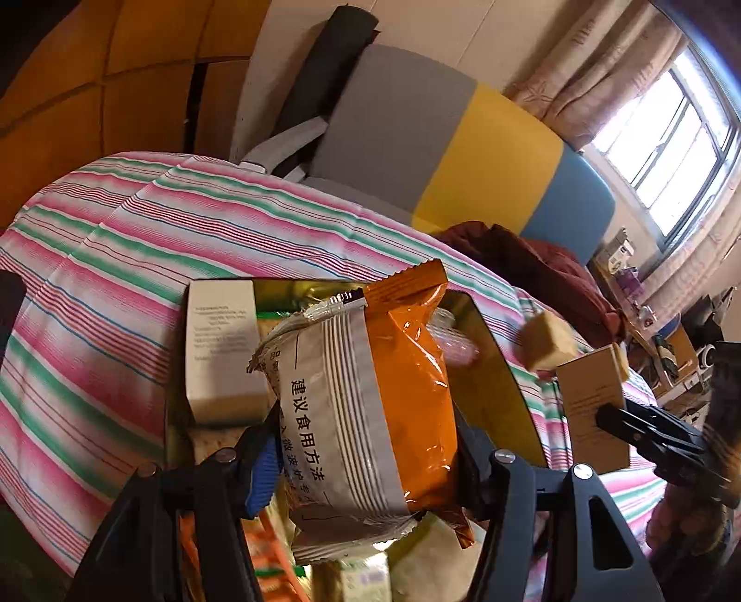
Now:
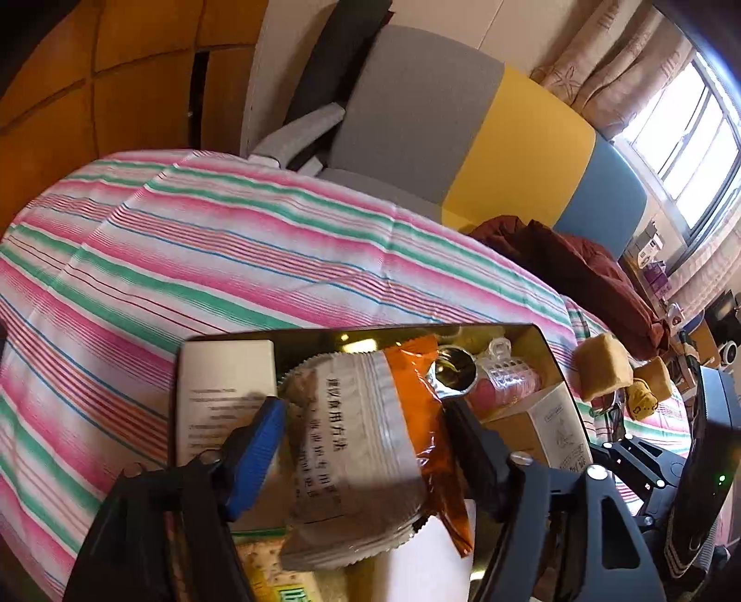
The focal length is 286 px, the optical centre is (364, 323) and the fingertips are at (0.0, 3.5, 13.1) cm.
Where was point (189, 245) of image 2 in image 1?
[190, 229]
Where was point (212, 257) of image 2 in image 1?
[209, 238]
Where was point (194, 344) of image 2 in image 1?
[197, 283]
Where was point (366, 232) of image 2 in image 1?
[332, 225]
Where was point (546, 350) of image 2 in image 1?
[482, 322]
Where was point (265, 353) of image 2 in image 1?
[249, 290]
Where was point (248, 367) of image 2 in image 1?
[238, 299]
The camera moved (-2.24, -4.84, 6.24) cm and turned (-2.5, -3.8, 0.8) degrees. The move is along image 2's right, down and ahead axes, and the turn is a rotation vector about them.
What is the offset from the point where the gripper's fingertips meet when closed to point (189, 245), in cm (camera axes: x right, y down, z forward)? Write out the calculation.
In image 1: (190, 229)
Lens distortion: too large to triangulate
Depth: about 22.7 cm
Right of the camera: about -16.6 cm
Down from the camera: about -7.4 cm
From the fingertips = (right, down, depth) - fingertips = (-16.6, -7.4, 22.7) - (0.0, 3.5, 13.1) = (-16.6, -10.9, 9.6) cm
Is that point where the fingertips would close? no
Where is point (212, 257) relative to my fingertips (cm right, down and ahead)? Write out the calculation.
In image 1: (209, 238)
Lens distortion: too large to triangulate
Depth: about 22.8 cm
Right of the camera: about -13.7 cm
Down from the camera: about -6.0 cm
From the fingertips = (right, down, depth) - fingertips = (-13.7, -6.0, 22.8) - (0.0, 3.5, 13.1) = (-13.7, -9.5, 9.7) cm
Is that point where the fingertips would close? no
